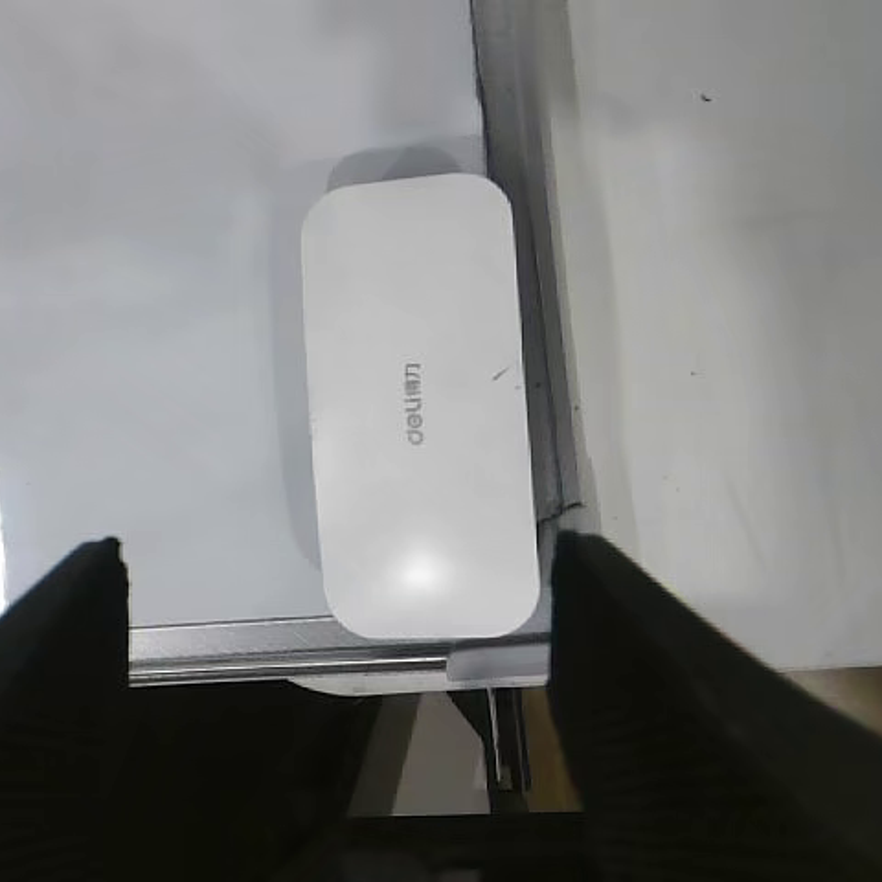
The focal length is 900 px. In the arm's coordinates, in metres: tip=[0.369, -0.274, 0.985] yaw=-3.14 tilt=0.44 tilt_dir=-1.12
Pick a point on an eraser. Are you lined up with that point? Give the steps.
Eraser: pixel (412, 432)
Spot straight below the gripper: (421, 477)
Gap right in the image ~ -0.003 m
Gap up in the image ~ 0.013 m
Image right, in the arm's axes = (cos(yaw), sin(yaw)) = (cos(-3.14), sin(-3.14)) = (-1.000, -0.002)
Image up, in the arm's axes = (-sin(yaw), cos(yaw)) = (0.002, -1.000)
Move = gap right * image right + gap up * image up = -0.003 * (-1.000, -0.002) + 0.013 * (0.002, -1.000) = (0.003, -0.013) m
Target = tip + move = (0.369, -0.274) + (0.003, -0.013) = (0.372, -0.287) m
Distance to move = sqrt(0.003**2 + (-0.013)**2) = 0.013 m
Lined up (within 0.02 m)? 0.013 < 0.02, so yes
